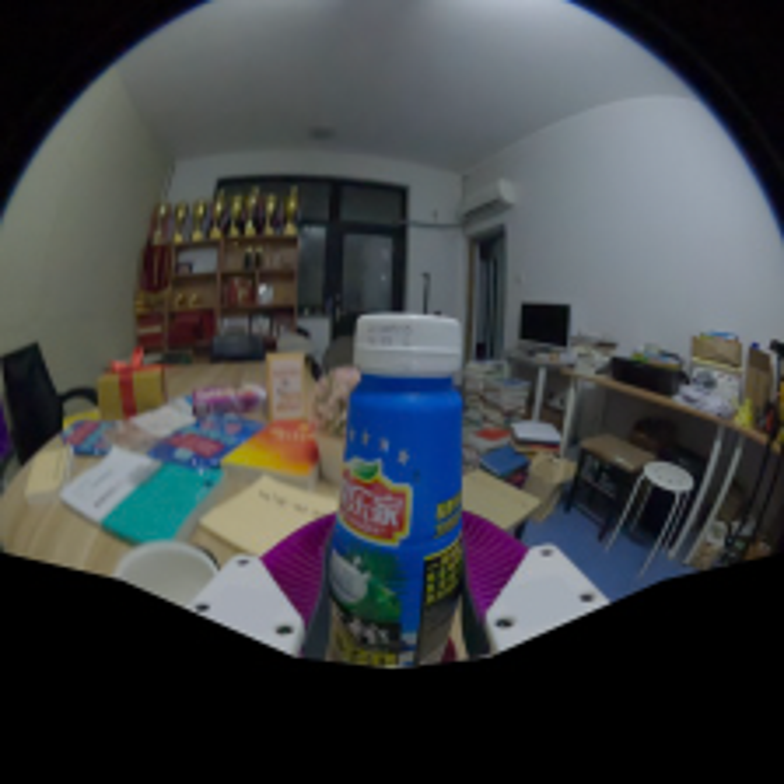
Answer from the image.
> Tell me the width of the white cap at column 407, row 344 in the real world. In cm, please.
1.8
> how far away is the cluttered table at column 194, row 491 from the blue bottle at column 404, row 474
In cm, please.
35.6
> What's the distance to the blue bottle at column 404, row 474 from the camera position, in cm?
8.5
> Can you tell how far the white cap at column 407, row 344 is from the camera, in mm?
86
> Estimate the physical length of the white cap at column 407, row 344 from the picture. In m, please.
0.032
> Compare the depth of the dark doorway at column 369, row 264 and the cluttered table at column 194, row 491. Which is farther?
dark doorway
